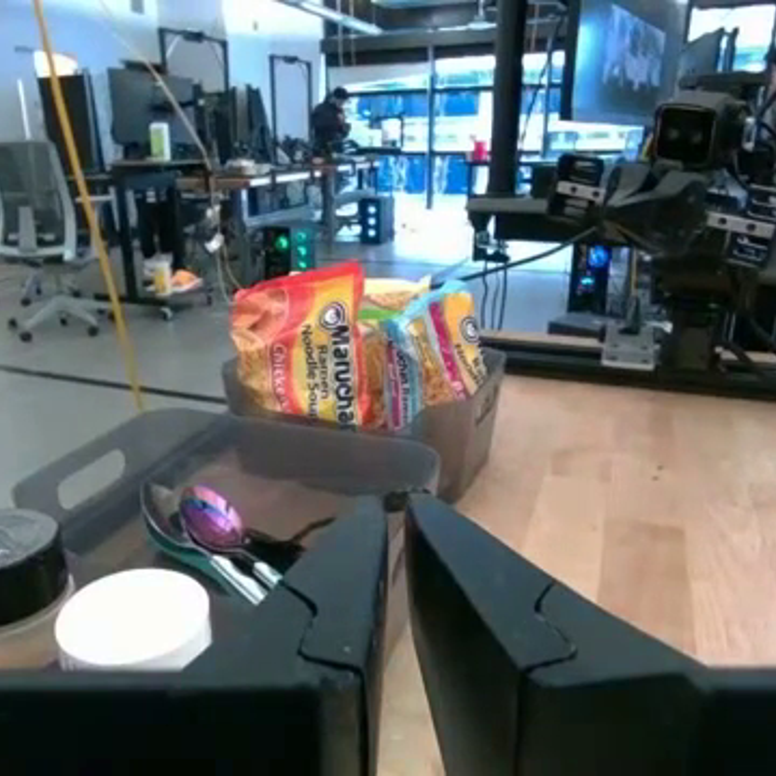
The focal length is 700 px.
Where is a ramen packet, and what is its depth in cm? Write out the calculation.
Location: (298, 335)
Endpoints: (294, 275), (307, 416)
Size in the image = sqrt((307 - 294)^2 + (416 - 275)^2) = 142 px
True size ≈ 10.0 cm
Depth = focal length * true size / size in the image = 700 * 10.0 / 142 = 49.3 cm
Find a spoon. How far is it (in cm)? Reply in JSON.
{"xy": [212, 520], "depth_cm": 42.3}
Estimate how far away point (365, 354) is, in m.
0.496
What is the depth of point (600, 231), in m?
0.542
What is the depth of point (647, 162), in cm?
53.8
